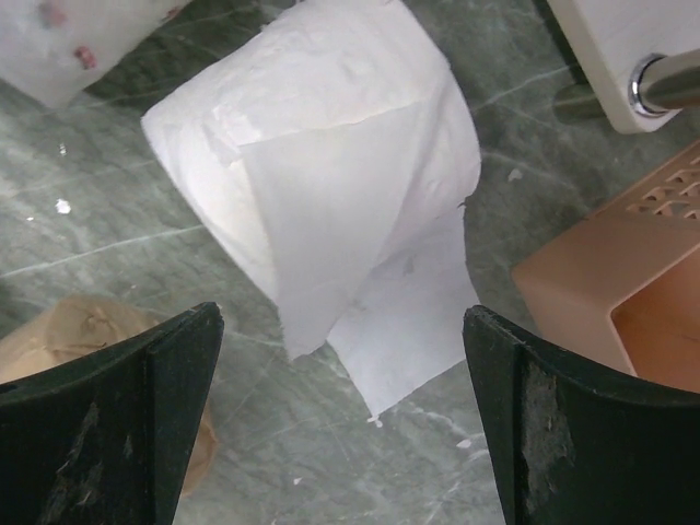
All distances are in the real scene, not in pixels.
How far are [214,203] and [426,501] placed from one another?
0.926 ft

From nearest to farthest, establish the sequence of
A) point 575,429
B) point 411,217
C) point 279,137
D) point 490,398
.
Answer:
point 575,429 < point 490,398 < point 279,137 < point 411,217

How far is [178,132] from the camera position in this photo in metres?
0.147

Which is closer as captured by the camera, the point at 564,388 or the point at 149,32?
the point at 564,388

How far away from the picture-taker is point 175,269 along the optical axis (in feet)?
0.813

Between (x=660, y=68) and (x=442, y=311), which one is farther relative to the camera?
(x=442, y=311)

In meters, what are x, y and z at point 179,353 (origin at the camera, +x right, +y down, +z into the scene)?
(-0.048, 0.026, 0.116)

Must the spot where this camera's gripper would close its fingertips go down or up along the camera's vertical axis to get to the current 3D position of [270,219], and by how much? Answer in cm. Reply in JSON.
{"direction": "up", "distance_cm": 3.0}

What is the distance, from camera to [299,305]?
151 mm

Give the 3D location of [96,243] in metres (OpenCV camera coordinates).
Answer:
(-0.145, -0.009, 0.236)

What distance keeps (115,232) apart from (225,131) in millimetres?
133

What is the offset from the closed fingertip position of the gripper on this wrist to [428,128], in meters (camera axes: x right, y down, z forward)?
(0.028, -0.063, 0.001)

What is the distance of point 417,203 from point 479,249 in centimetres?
13.5

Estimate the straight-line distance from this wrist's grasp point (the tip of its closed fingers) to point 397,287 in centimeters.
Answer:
13.0

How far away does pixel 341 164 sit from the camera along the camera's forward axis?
0.144 metres

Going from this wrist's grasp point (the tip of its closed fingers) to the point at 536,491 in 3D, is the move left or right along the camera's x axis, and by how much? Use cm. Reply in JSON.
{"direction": "right", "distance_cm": 4.0}

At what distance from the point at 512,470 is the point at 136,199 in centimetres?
22.5

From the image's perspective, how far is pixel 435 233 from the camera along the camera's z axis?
0.273m

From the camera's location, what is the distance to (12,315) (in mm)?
235

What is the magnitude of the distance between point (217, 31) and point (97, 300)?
0.152 m

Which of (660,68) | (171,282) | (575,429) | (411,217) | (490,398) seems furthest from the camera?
(171,282)

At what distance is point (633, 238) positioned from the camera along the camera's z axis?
0.245 meters

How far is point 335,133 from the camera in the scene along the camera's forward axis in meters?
0.144

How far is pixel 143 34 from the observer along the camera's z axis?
180 millimetres

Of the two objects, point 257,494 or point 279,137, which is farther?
point 257,494

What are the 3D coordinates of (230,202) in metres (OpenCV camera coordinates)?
(-0.043, -0.019, 0.143)

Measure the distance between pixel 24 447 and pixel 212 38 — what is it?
22.2 centimetres
